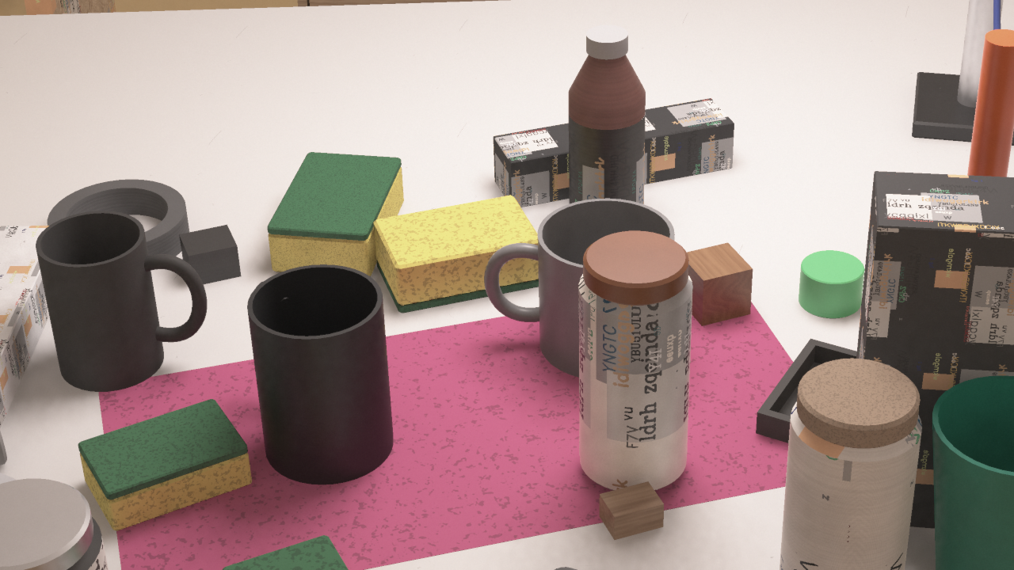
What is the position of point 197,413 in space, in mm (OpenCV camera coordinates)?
(-193, 80, 1129)

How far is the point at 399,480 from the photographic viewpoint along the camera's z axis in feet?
3.666

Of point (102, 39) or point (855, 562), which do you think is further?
point (102, 39)

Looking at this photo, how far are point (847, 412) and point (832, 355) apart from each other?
26.4 centimetres

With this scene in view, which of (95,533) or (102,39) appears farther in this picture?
(102,39)

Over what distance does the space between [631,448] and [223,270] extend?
382 millimetres

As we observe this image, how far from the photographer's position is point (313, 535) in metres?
1.076

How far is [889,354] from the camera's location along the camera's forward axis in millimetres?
1003

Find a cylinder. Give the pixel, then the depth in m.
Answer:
[831, 284], 1.237 m

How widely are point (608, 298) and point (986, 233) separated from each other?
211 mm

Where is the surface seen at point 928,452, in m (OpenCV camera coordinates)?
(0.241, 0.096, 1.036)

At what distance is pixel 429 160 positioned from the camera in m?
1.457

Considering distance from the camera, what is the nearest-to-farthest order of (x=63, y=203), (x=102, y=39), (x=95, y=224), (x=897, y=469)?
(x=897, y=469) → (x=95, y=224) → (x=63, y=203) → (x=102, y=39)

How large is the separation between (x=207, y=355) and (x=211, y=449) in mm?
149

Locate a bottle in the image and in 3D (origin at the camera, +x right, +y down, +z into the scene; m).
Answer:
(607, 122), at (0.072, -0.117, 1.295)

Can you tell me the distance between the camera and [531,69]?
159.0cm

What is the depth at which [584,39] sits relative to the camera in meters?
1.639

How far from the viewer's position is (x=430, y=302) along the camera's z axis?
1.274 meters

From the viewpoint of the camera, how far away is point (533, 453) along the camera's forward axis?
1.136m
